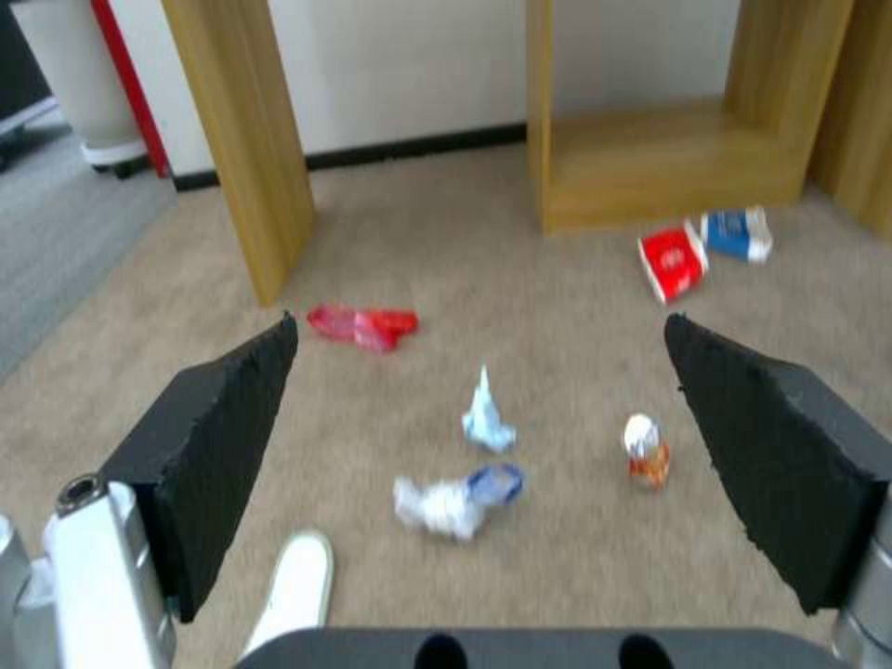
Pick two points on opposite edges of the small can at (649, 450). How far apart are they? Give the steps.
Real size ≈ 5.4 cm
Endpoints: (627, 455), (667, 447)
Apparent size = √((667 − 627)² + (455 − 447)²) = 41 px
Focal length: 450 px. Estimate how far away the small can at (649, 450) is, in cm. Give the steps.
Distance = focal length × real size / apparent size = 450 × 5.4 / 41 = 59.3 cm
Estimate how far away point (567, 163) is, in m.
1.106
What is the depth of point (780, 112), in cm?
101.0
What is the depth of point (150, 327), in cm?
104.0
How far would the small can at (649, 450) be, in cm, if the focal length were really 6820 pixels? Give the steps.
Distance = focal length × real size / apparent size = 6820 × 5.4 / 41 = 898.2 cm
